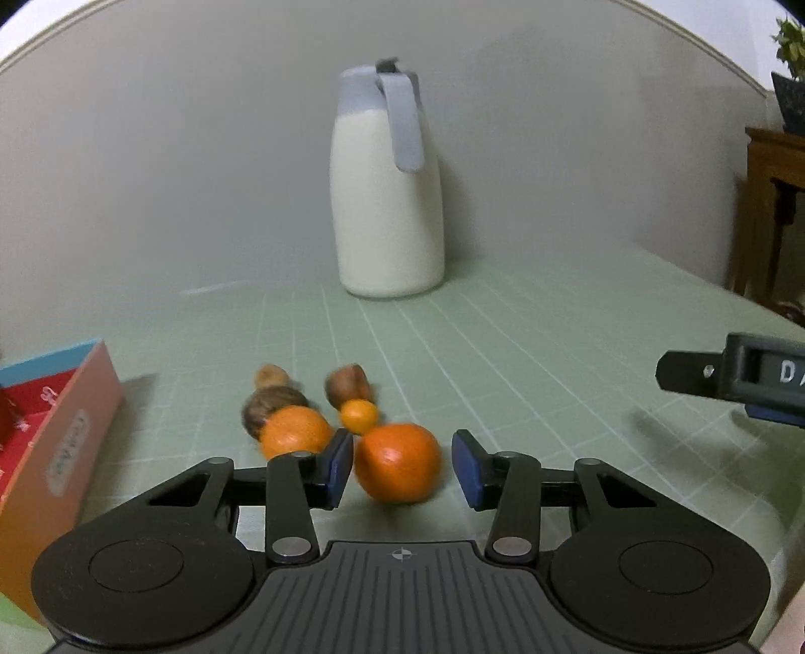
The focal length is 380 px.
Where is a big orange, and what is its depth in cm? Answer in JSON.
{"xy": [400, 463], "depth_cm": 15.9}
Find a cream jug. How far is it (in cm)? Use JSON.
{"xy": [388, 201], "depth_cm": 36.6}
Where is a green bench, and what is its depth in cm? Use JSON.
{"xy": [529, 362], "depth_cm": 28.4}
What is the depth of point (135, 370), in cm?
31.7
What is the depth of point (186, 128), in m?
0.385
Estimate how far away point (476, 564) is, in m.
0.056
